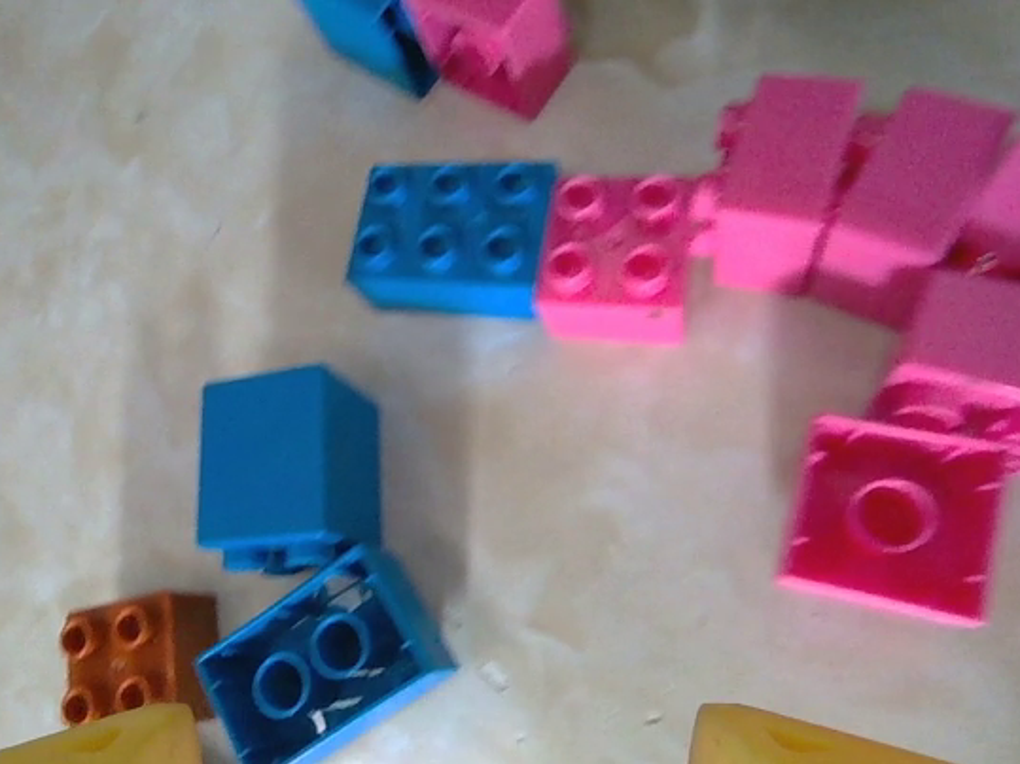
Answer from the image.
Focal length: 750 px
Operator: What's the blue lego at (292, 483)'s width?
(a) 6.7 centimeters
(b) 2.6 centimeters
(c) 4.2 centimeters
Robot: c
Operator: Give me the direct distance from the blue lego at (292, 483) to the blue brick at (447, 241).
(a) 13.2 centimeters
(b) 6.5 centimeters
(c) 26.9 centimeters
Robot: b
